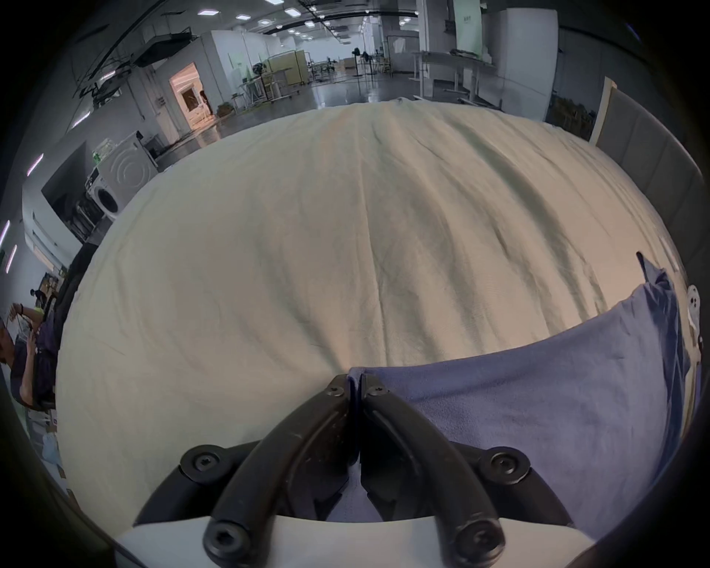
Tell me the distance between the camera and the spot at pixel column 398, row 407. Use inches. Leave out the unit.
Answer:
2.9
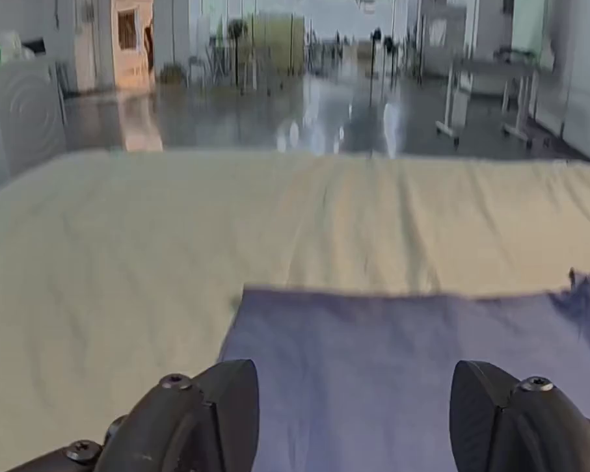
Tell me the distance between the camera and the spot at pixel column 143, row 374. Use inches. Leave out the unit.
Answer:
14.0
